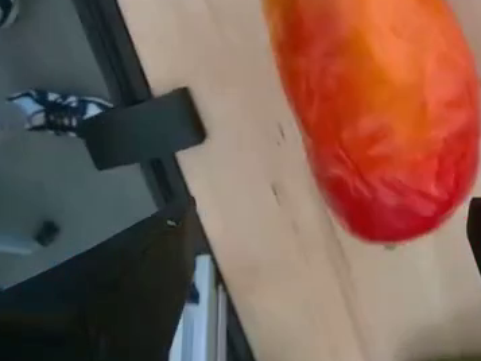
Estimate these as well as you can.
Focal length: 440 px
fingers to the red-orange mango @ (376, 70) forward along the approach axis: 2.7 cm
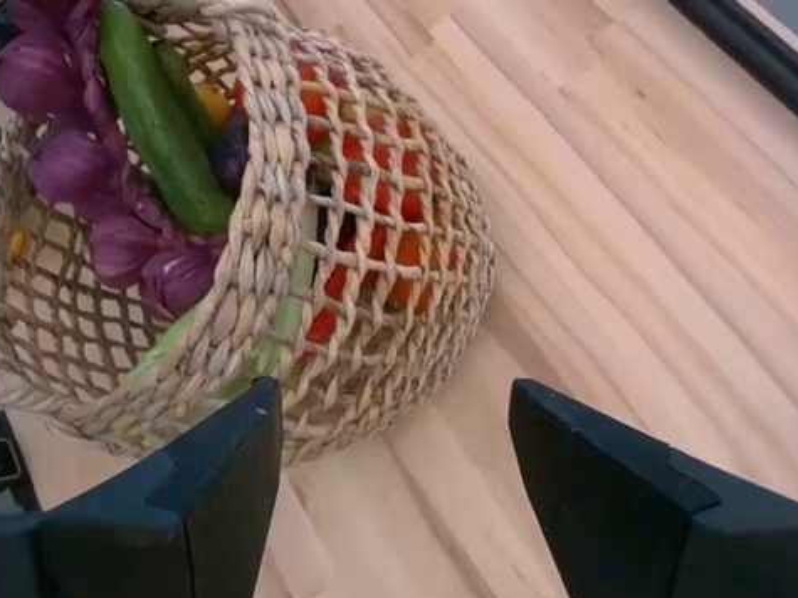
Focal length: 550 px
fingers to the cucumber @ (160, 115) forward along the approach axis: 26.7 cm
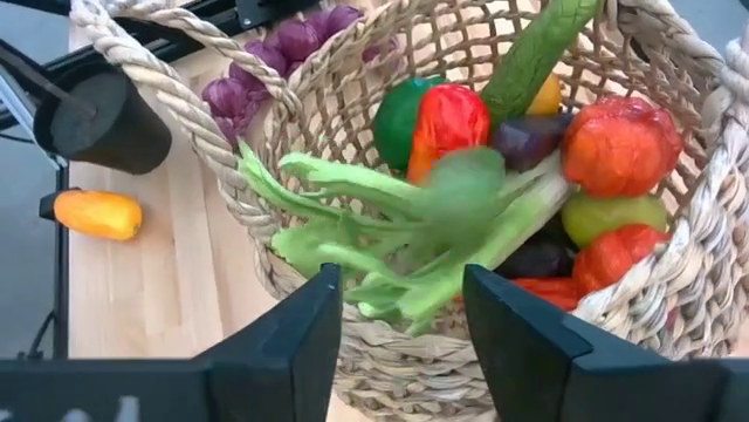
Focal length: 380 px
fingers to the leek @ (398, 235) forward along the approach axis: 8.1 cm
